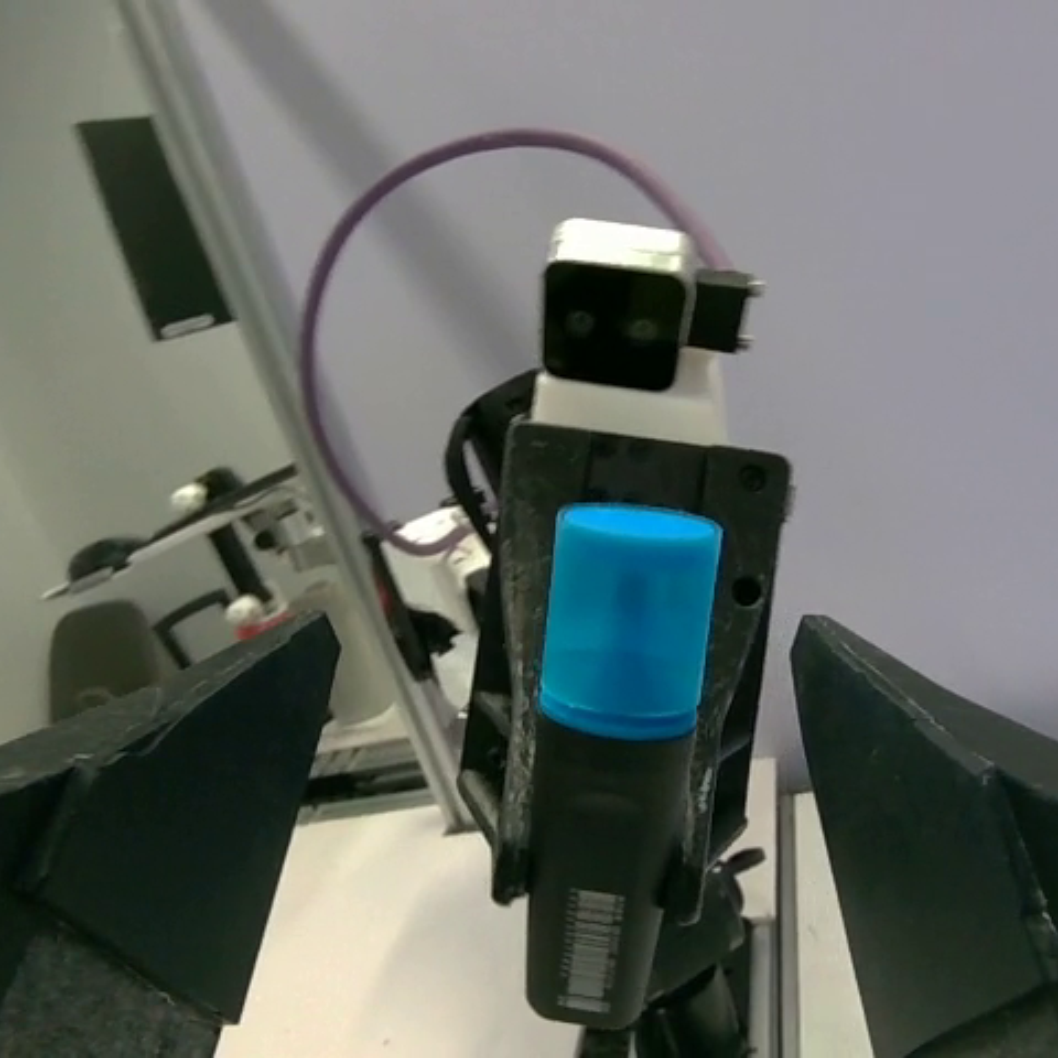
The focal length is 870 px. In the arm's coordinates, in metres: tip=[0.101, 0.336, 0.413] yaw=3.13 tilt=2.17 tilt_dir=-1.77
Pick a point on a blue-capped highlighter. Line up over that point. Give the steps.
Blue-capped highlighter: pixel (633, 567)
Where the gripper would land: (641, 907)
Error right in the image ≈ 0.016 m
Error up in the image ≈ -0.015 m (measured in the arm's xy plane; from this camera angle, the point appears above the landing spot)
Image right, in the arm's axes = (cos(yaw), sin(yaw)) = (cos(3.13), sin(3.13)) = (-1.000, 0.012)
Image up, in the arm's axes = (-sin(yaw), cos(yaw)) = (-0.012, -1.000)
Move = error right × image right + error up × image up = 0.016 × (-1.000, 0.012) + (-0.015) × (-0.012, -1.000) = (-0.016, 0.015) m
Target = tip + move = (0.101, 0.336) + (-0.016, 0.015) = (0.085, 0.351) m
Length of the move = √((-0.016)² + 0.015²) = 0.022 m
Already lined up (within 0.02 m)? 0.022 ≥ 0.02, so no
